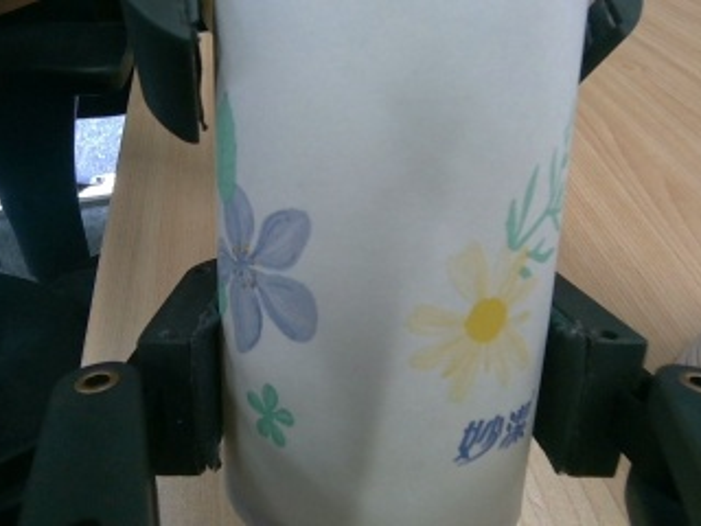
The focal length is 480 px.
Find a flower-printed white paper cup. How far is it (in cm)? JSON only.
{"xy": [397, 104], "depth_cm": 5.4}
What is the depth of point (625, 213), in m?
0.267
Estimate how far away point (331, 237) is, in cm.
6.0
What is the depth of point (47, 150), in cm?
39.6
